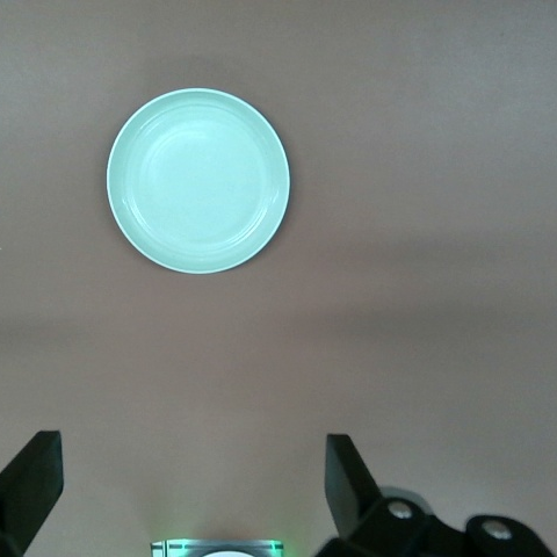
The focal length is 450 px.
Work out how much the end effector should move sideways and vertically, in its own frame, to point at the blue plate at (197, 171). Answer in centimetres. 2.0 cm left, then 14.2 cm up
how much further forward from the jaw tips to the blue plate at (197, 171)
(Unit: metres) 0.359 m
